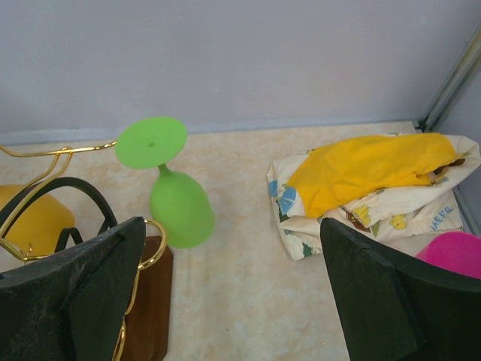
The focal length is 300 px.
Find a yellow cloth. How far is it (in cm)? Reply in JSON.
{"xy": [341, 172], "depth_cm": 51.0}
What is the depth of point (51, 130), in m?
0.678
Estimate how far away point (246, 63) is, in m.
0.546
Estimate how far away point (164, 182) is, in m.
0.347
